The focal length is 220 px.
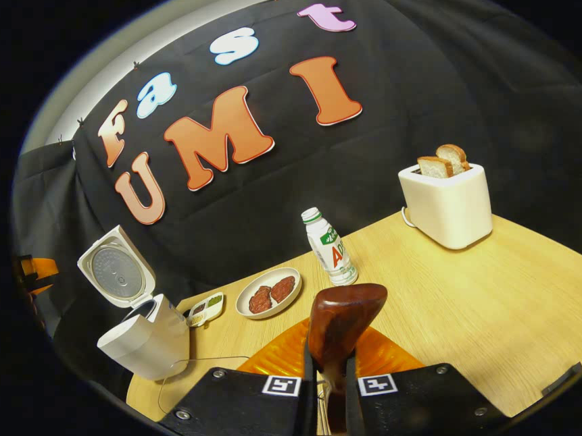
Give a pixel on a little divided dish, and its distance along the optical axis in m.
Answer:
[205, 309], 0.624 m

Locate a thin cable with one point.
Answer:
(202,358)

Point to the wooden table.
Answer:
(501,299)

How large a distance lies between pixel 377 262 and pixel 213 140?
0.68 m

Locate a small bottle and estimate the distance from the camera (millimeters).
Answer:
[330,247], 411 millimeters

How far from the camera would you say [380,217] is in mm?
711

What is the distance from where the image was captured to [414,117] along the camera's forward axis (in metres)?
0.58

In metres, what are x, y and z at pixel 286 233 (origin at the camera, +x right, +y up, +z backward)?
(-0.018, -0.064, -0.774)

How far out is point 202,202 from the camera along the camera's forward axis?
30.46 inches

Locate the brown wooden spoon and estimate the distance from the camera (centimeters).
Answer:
(340,326), 7.4 centimeters

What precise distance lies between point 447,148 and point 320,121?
43.3 cm

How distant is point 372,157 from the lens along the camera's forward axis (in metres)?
0.65

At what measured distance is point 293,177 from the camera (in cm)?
70.4

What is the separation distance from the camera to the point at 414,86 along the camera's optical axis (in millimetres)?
532

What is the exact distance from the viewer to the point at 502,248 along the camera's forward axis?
9.65 inches

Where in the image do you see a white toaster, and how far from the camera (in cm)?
(448, 201), 28.8 cm

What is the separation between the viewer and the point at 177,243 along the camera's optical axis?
0.87 meters

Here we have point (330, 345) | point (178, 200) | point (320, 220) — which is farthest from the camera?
point (178, 200)

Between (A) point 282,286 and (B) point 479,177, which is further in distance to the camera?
(A) point 282,286

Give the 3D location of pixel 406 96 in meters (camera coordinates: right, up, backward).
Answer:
(0.371, 0.484, -0.554)

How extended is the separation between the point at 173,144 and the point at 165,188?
19.9 cm

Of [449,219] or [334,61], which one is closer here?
[449,219]

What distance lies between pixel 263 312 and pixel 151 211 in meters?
0.74
